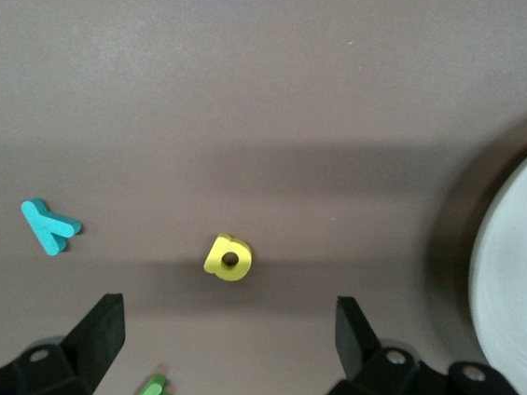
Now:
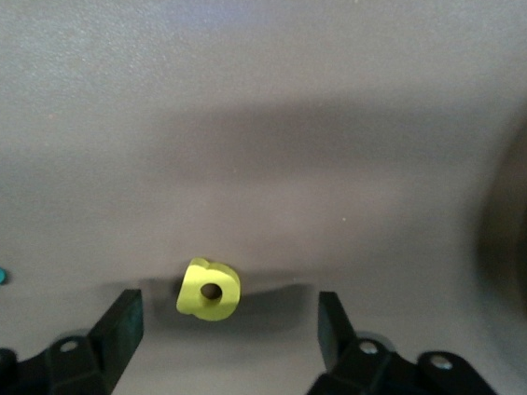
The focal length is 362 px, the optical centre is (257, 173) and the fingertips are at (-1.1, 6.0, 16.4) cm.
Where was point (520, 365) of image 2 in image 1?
[450, 347]
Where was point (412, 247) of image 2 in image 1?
[380, 248]
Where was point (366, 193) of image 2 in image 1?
[351, 205]
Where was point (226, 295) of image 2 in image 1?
[241, 263]
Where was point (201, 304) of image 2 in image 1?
[221, 267]
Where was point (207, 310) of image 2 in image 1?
[225, 272]
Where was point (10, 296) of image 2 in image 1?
[82, 243]
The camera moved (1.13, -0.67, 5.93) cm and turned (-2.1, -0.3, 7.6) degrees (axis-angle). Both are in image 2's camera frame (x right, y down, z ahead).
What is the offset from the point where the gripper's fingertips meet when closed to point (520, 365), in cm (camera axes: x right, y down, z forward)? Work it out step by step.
Same point in image 1: (450, 347)
Lens distortion: small
Without the rotation = (450, 347) rotated by (2.1, 0.3, -7.6) degrees = (470, 305)
Shift in y = 305 - 365 = -60 px
Pixels from centre = 305 - 173 = 132 px
Depth = (focal length × move down - pixels from centre × move ahead) / shift = (362 × (-0.67) - 132 × 5.93) / (-60) = (-242.54 - 782.76) / (-60) = -1025.3 / (-60) = 17.1 cm
Right of the camera ≈ 12.6 cm
Down from the camera ≈ 9.1 cm
From the fingertips = (right, down, depth) - fingertips = (12.6, 9.1, 17.1) - (-1.1, 6.0, 16.4) = (13.7, 3.1, 0.7) cm
Between the fingers? no
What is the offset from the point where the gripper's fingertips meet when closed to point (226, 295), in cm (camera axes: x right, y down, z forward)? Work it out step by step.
Same point in image 1: (241, 263)
Lens distortion: small
Without the rotation = (241, 263) rotated by (2.1, 0.3, -7.6) degrees = (254, 250)
Shift in y = 250 - 295 = -45 px
Pixels from centre = 250 - 173 = 77 px
Depth = (focal length × move down - pixels from centre × move ahead) / shift = (362 × (-0.67) - 77 × 5.93) / (-45) = (-242.54 - 456.61) / (-45) = -699.15 / (-45) = 15.5 cm
Right of the camera = (x - centre x) × depth / focal length = (226 - 257) × 15.5 / 362 = -1.3 cm
Down from the camera = (y - centre y) × depth / focal length = (295 - 173) × 15.5 / 362 = 5.2 cm
From the fingertips = (right, down, depth) - fingertips = (-1.3, 5.2, 15.5) - (-1.1, 6.0, 16.4) = (-0.2, -0.8, -0.9) cm
Between the fingers? yes
